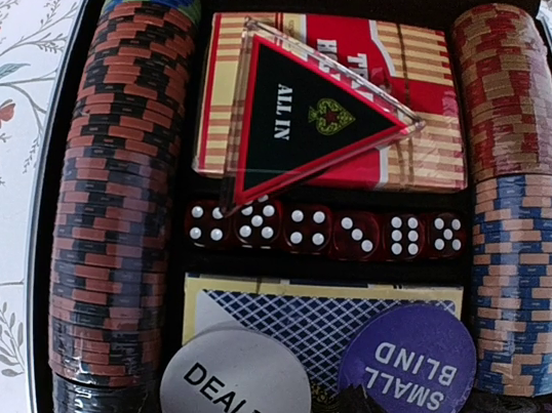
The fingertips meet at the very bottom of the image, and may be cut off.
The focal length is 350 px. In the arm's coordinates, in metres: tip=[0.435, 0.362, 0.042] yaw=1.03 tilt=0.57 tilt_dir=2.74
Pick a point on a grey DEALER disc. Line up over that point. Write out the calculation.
Grey DEALER disc: at (235, 397)
Spot straight below the gripper: (250, 408)
Error right in the image ≈ -0.004 m
Error up in the image ≈ 0.003 m
Image right, in the arm's axes = (cos(yaw), sin(yaw)) = (cos(1.03), sin(1.03)) = (0.515, 0.857)
Image up, in the arm's axes = (-sin(yaw), cos(yaw)) = (-0.857, 0.515)
Move = error right · image right + error up · image up = -0.004 · (0.515, 0.857) + 0.003 · (-0.857, 0.515) = (-0.005, -0.002) m
New position = tip + move = (0.435, 0.362) + (-0.005, -0.002) = (0.430, 0.360) m
Distance to move = √((-0.005)² + (-0.002)²) = 0.005 m
Already lined up (within 0.02 m)? 0.005 < 0.02, so yes
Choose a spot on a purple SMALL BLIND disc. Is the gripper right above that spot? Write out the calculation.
Purple SMALL BLIND disc: at (409, 366)
Spot straight below the gripper: (250, 408)
Error right in the image ≈ 0.048 m
Error up in the image ≈ 0.010 m
Image right, in the arm's axes = (cos(yaw), sin(yaw)) = (cos(1.03), sin(1.03)) = (0.515, 0.857)
Image up, in the arm's axes = (-sin(yaw), cos(yaw)) = (-0.857, 0.515)
Move = error right · image right + error up · image up = 0.048 · (0.515, 0.857) + 0.010 · (-0.857, 0.515) = (0.016, 0.046) m
New position = tip + move = (0.435, 0.362) + (0.016, 0.046) = (0.451, 0.408) m
Distance to move = √(0.016² + 0.046²) = 0.049 m
Lined up (within 0.02 m)? 0.049 ≥ 0.02, so no
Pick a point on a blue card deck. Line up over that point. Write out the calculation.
Blue card deck: at (316, 304)
Spot straight below the gripper: (250, 408)
Error right in the image ≈ 0.019 m
Error up in the image ≈ 0.030 m
Image right, in the arm's axes = (cos(yaw), sin(yaw)) = (cos(1.03), sin(1.03)) = (0.515, 0.857)
Image up, in the arm's axes = (-sin(yaw), cos(yaw)) = (-0.857, 0.515)
Move = error right · image right + error up · image up = 0.019 · (0.515, 0.857) + 0.030 · (-0.857, 0.515) = (-0.016, 0.032) m
New position = tip + move = (0.435, 0.362) + (-0.016, 0.032) = (0.419, 0.394) m
Distance to move = √((-0.016)² + 0.032²) = 0.036 m
Already lined up (within 0.02 m)? 0.036 ≥ 0.02, so no
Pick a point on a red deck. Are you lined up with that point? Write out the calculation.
Red deck: at (429, 140)
Spot straight below the gripper: (250, 408)
Error right in the image ≈ 0.061 m
Error up in the image ≈ 0.081 m
Image right, in the arm's axes = (cos(yaw), sin(yaw)) = (cos(1.03), sin(1.03)) = (0.515, 0.857)
Image up, in the arm's axes = (-sin(yaw), cos(yaw)) = (-0.857, 0.515)
Move = error right · image right + error up · image up = 0.061 · (0.515, 0.857) + 0.081 · (-0.857, 0.515) = (-0.038, 0.094) m
New position = tip + move = (0.435, 0.362) + (-0.038, 0.094) = (0.397, 0.456) m
Distance to move = √((-0.038)² + 0.094²) = 0.101 m
Lined up (within 0.02 m)? 0.101 ≥ 0.02, so no
